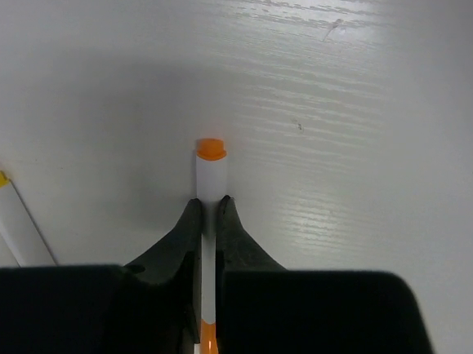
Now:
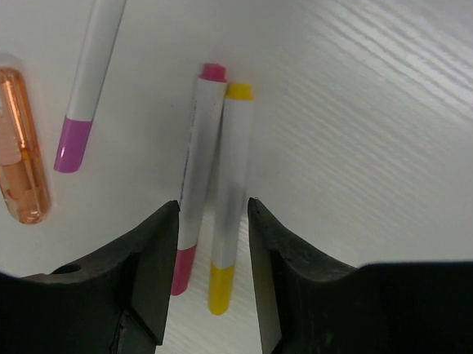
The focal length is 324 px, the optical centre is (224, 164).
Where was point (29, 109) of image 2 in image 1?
out of view
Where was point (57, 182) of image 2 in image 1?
out of view
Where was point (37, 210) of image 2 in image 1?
out of view
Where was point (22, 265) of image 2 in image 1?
out of view
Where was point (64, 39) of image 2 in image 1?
out of view
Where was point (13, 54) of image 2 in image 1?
out of view
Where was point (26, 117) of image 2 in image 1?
out of view
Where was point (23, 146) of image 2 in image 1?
out of view
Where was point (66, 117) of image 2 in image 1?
out of view
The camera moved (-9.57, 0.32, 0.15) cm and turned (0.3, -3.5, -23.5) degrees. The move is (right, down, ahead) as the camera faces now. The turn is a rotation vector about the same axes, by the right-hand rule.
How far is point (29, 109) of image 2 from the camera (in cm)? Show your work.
In image 1: out of view, so can't triangulate
Depth ~ 16.6 cm
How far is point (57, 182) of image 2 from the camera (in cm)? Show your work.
In image 1: out of view, so can't triangulate
Depth ~ 17.7 cm
